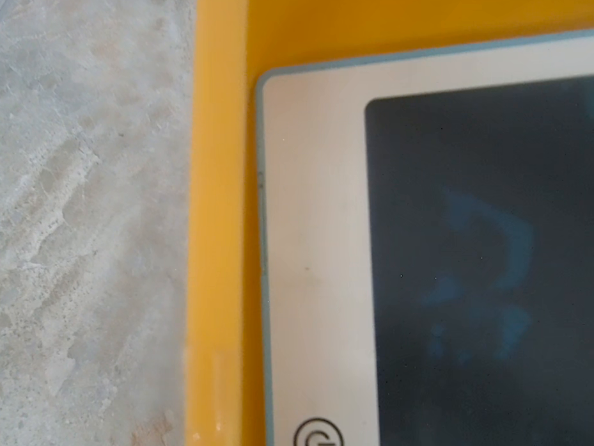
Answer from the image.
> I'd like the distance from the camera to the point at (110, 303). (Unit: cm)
Depth: 18.6 centimeters.
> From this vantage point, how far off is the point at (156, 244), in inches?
Roughly 7.8 inches.
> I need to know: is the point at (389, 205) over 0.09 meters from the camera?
Yes.
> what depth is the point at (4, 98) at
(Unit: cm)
Close to 22.5 centimeters.
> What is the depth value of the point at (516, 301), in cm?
The depth is 13.4 centimeters.
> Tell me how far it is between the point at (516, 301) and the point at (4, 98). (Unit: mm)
Estimated: 258 millimeters.
